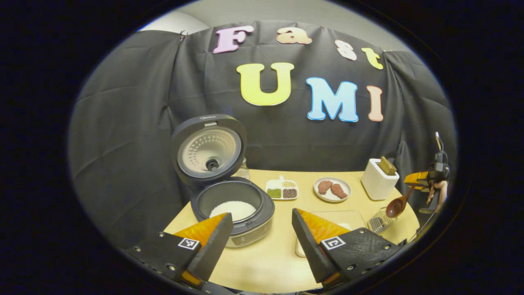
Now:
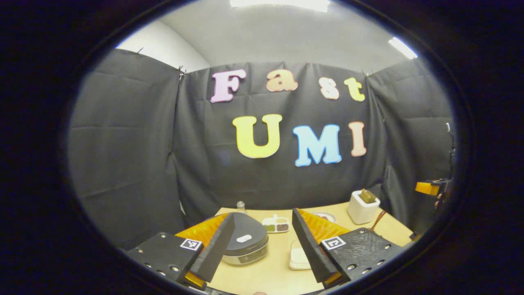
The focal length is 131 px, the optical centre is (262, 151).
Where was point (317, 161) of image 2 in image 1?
[332, 117]
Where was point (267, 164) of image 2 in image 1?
[274, 116]
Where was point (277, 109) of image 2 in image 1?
[289, 59]
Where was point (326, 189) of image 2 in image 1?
[338, 151]
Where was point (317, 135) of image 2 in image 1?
[333, 89]
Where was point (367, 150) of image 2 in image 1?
[384, 117]
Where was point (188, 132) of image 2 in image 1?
[186, 83]
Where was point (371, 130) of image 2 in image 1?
[389, 99]
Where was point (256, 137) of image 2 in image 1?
[263, 84]
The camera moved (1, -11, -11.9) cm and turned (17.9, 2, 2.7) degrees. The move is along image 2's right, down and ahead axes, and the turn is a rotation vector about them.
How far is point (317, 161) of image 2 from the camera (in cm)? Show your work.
Same point in image 1: (332, 117)
Lens distortion: too large to triangulate
Depth ≈ 92.8 cm
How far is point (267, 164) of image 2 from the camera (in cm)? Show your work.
Same point in image 1: (274, 116)
Lens distortion: too large to triangulate
Depth ≈ 94.9 cm
